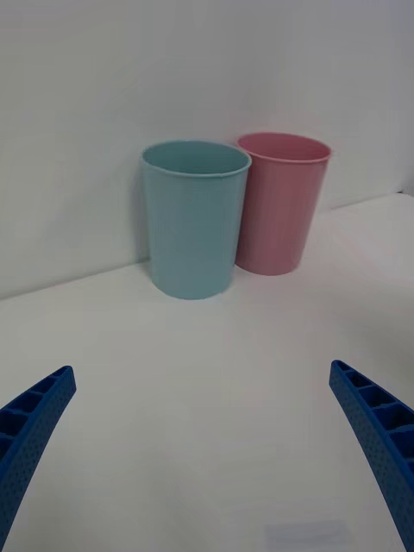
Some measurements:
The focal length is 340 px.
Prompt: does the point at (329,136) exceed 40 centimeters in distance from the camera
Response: Yes

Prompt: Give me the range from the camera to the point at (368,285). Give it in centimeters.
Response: 62.4 centimeters

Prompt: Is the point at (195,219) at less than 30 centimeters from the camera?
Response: No

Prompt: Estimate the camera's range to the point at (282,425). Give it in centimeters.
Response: 39.8 centimeters

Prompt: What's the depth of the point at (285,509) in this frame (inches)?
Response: 12.9 inches

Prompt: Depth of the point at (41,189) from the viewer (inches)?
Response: 19.6 inches

